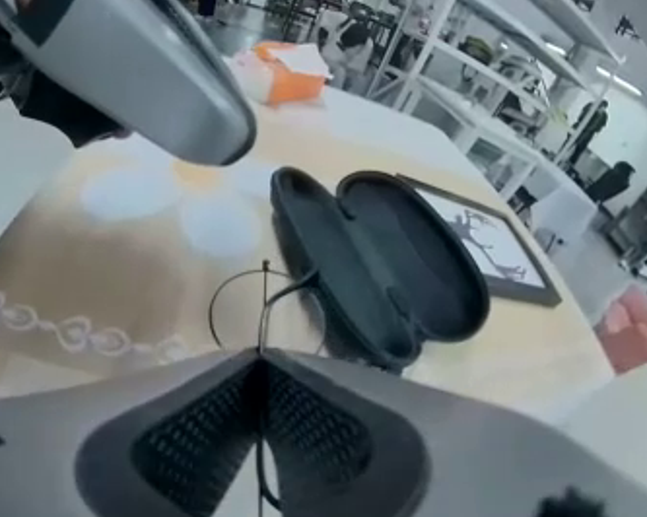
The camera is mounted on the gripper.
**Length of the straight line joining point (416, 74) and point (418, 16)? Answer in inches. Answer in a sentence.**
The direct distance between point (416, 74) and point (418, 16) works out to 26.5 inches.

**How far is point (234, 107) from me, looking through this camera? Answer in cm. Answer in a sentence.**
Point (234, 107) appears at a camera distance of 8.0 centimeters.

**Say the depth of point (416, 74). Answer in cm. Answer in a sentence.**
The distance between the lens and point (416, 74) is 186.6 centimeters.

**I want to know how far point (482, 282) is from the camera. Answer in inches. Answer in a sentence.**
Along the camera's viewing axis, point (482, 282) is 8.5 inches out.

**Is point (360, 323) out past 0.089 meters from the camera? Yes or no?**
yes

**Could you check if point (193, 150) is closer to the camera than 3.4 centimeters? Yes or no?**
no

